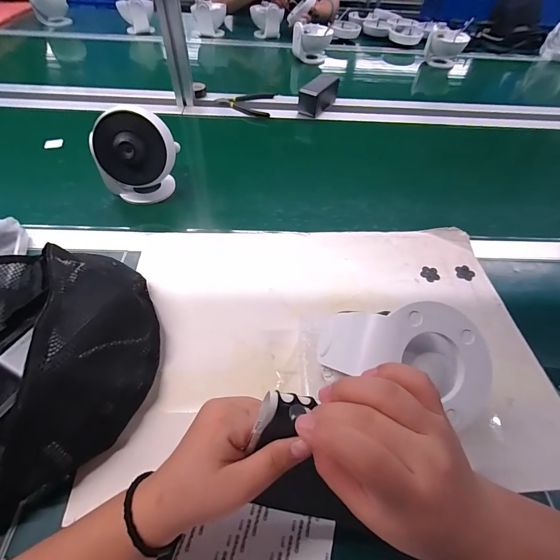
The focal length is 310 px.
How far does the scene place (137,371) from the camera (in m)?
0.317

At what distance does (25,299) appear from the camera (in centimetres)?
36.8

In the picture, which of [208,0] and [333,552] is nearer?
[333,552]

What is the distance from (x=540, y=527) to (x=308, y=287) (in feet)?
0.967

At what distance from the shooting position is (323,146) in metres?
0.803

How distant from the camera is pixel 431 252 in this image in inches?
18.97

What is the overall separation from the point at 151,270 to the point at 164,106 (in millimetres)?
497

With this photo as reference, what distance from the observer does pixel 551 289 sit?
45.0 centimetres

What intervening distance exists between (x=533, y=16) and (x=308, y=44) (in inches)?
37.35

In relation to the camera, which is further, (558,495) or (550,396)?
(550,396)

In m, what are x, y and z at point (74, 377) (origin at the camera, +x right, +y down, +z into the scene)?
(-0.177, 0.084, 0.270)

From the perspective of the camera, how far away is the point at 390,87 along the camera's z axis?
1162 millimetres

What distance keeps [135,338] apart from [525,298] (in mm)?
504

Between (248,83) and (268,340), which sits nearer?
(268,340)

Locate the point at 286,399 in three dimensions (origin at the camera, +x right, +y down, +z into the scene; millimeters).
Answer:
(4, 76, 200)

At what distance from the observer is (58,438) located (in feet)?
0.850

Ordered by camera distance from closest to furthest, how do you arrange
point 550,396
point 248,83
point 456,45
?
point 550,396
point 456,45
point 248,83

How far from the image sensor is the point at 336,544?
0.259 meters

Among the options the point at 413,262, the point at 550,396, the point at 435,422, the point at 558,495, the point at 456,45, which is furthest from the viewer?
the point at 456,45

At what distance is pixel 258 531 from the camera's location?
0.863ft

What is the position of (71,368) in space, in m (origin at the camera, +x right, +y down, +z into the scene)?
(-0.179, 0.076, 0.270)

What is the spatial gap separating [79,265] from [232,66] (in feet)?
3.834

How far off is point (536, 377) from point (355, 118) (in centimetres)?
66.8
